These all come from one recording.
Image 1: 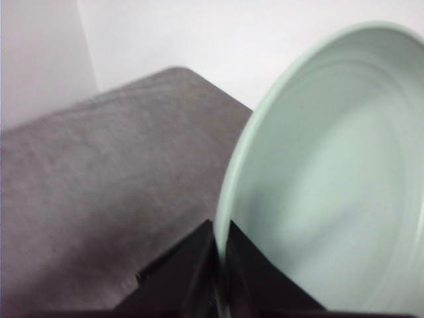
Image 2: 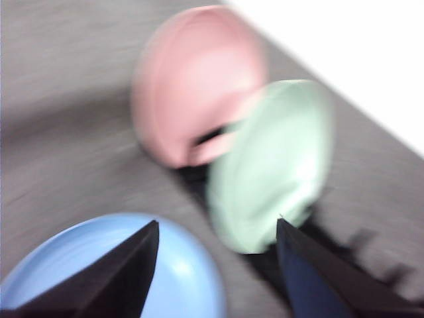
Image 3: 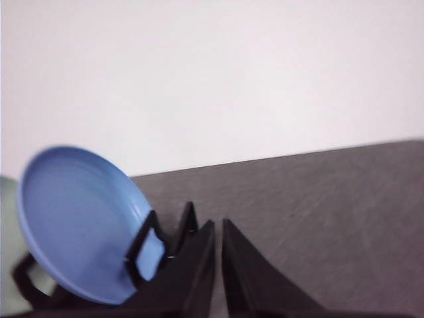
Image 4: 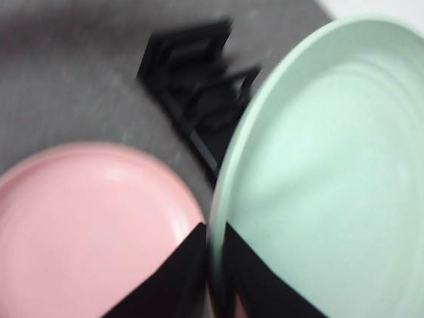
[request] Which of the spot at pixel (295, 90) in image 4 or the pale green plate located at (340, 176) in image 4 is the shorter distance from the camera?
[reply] spot at pixel (295, 90) in image 4
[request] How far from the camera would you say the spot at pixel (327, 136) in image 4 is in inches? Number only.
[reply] 6.3
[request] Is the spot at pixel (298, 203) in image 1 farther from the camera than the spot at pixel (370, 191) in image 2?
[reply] no
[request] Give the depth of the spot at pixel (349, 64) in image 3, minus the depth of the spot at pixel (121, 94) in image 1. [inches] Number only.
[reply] -4.3
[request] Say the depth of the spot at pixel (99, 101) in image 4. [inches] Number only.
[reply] 15.4
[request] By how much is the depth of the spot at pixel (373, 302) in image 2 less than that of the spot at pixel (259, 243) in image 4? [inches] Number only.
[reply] 3.0
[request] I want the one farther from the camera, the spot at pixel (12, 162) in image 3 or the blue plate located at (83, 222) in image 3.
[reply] spot at pixel (12, 162) in image 3
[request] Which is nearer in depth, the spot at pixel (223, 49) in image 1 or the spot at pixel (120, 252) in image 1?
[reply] spot at pixel (120, 252) in image 1
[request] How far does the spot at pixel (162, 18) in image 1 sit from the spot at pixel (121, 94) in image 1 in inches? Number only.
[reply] 9.0
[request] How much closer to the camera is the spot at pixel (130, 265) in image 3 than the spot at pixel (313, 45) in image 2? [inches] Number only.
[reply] 14.5
